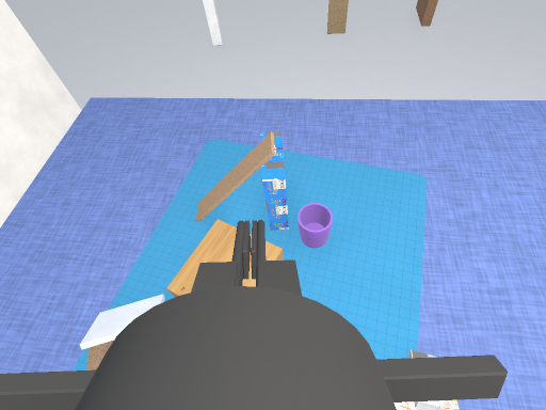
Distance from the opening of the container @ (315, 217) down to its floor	49 millimetres
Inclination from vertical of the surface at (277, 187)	0 degrees
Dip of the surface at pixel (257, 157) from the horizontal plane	46 degrees
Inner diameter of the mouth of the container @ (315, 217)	46 millimetres
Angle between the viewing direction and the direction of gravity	35 degrees
